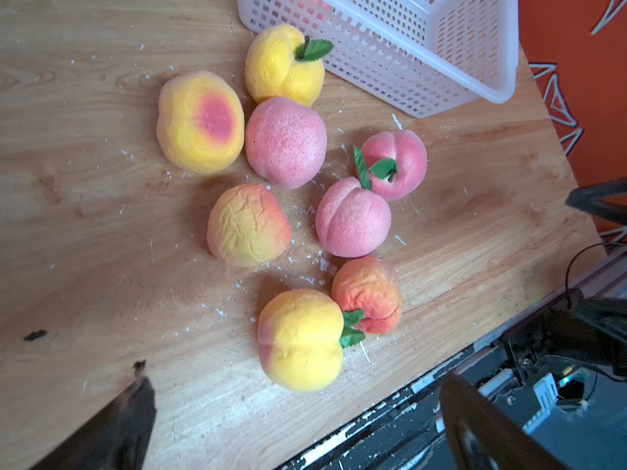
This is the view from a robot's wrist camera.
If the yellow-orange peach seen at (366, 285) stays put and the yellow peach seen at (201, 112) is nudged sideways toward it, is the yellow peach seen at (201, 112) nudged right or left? Right.
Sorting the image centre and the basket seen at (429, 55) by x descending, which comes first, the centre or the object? The object.
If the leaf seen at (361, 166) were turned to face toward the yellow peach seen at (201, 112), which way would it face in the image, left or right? Left.
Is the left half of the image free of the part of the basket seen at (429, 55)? Yes.
